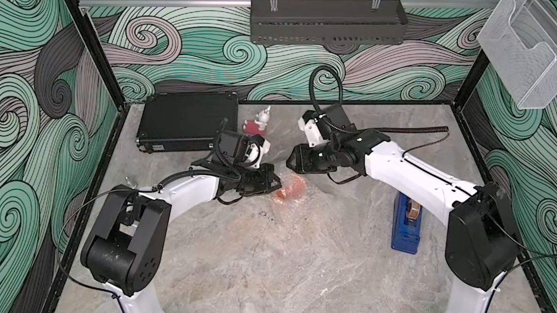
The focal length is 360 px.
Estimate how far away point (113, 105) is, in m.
1.25
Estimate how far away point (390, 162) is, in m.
0.60
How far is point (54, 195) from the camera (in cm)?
91.4
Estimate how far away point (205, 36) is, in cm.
108.6
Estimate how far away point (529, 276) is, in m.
0.90
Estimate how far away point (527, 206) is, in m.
0.96
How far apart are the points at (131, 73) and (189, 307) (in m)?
0.76
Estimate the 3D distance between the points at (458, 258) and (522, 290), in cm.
50.2
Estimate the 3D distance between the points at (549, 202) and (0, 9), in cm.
132.4
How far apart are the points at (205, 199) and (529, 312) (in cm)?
77.5
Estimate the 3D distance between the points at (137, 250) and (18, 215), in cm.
49.1
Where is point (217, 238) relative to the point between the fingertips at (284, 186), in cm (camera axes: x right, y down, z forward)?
-17.2, 13.6, 0.9
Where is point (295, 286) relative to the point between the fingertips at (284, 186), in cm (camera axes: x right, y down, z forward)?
2.5, 22.7, -6.8
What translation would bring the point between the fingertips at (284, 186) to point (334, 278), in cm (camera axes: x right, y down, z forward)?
11.7, 21.3, -5.7
